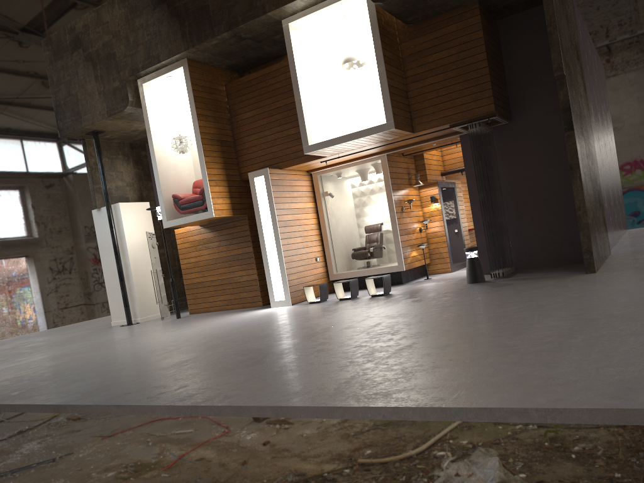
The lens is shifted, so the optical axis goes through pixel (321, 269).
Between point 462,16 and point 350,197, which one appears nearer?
point 462,16

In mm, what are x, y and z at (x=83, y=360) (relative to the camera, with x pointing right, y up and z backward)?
(-3840, -1459, -8962)

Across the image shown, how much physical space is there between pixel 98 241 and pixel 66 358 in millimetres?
6277

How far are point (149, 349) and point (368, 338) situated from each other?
13.4 feet

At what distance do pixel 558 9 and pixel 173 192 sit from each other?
8.90 metres

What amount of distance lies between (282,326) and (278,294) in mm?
3499

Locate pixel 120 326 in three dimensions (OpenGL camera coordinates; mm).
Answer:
(-5279, -1486, -14589)

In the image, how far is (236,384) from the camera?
5220 mm

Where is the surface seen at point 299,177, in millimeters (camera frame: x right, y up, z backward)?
(-546, 2198, -13261)

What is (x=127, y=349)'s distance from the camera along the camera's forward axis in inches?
370

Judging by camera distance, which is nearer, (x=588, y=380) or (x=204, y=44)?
(x=588, y=380)

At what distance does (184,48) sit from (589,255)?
898 cm

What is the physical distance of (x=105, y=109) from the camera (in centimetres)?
1333

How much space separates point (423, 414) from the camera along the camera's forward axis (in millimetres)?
3610

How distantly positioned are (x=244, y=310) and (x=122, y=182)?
18.7ft

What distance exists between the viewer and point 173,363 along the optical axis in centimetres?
710

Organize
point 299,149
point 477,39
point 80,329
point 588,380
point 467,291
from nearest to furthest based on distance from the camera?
point 588,380 < point 467,291 < point 477,39 < point 299,149 < point 80,329

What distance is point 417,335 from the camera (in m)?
6.17

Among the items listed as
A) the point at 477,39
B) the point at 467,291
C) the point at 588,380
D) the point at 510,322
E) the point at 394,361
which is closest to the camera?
the point at 588,380

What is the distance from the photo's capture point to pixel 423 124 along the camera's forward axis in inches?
426

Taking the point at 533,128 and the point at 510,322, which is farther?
the point at 533,128

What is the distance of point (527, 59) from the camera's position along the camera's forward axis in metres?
11.0

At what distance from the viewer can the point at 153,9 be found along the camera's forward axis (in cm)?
1217
